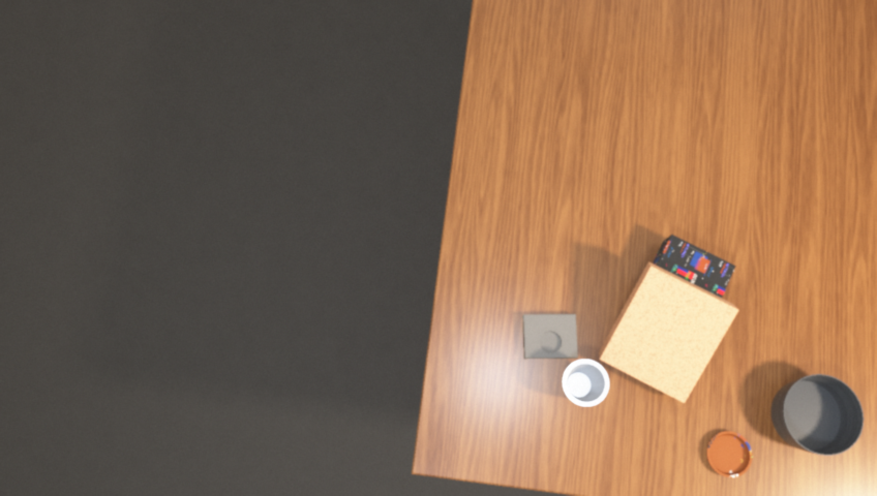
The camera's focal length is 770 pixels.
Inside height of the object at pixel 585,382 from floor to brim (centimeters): 5.1
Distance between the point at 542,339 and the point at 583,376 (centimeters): 7.3
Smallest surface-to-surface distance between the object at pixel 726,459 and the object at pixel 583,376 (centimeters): 15.7
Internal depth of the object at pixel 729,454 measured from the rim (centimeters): 0.8
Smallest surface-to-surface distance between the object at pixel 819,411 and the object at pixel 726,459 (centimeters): 4.3
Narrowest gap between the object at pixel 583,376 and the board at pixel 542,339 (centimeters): 1.3
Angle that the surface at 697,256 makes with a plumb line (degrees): 90
